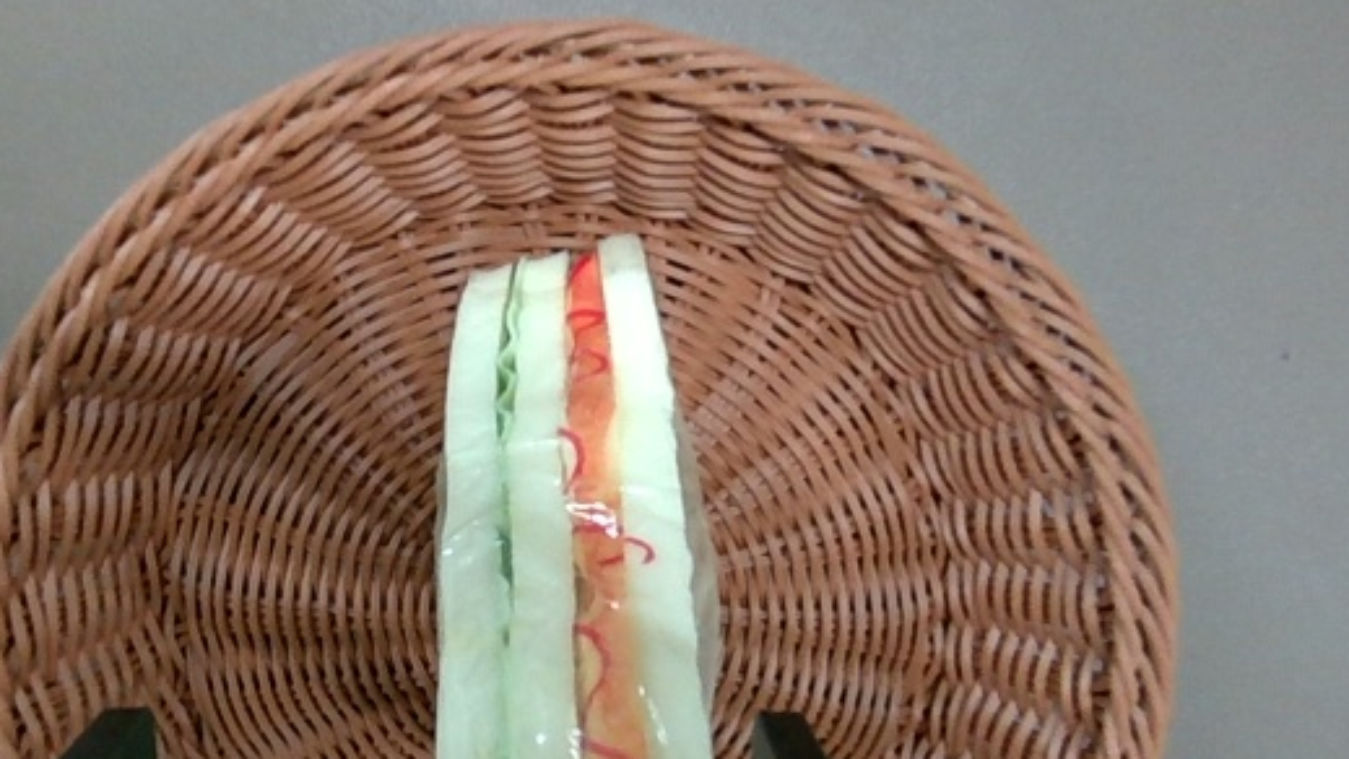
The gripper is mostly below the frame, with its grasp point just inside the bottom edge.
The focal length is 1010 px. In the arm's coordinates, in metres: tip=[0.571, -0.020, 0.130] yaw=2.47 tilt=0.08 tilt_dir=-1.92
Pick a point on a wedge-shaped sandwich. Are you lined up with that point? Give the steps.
Wedge-shaped sandwich: pixel (570, 625)
Going straight down, the gripper lands at: (468, 702)
Gap right in the picture ≈ 0.017 m
Gap up in the picture ≈ 0.012 m
Picture right, in the arm's axes = (cos(yaw), sin(yaw)) = (cos(2.47), sin(2.47)) = (-0.783, 0.622)
Picture up, in the arm's axes = (-sin(yaw), cos(yaw)) = (-0.622, -0.783)
Move = gap right × picture right + gap up × picture up = 0.017 × (-0.783, 0.622) + 0.012 × (-0.622, -0.783) = (-0.021, 0.001) m
Target = tip + move = (0.571, -0.020) + (-0.021, 0.001) = (0.550, -0.019) m
Distance to move = √((-0.021)² + 0.001²) = 0.021 m
Lined up (within 0.02 m)? 0.021 ≥ 0.02, so no
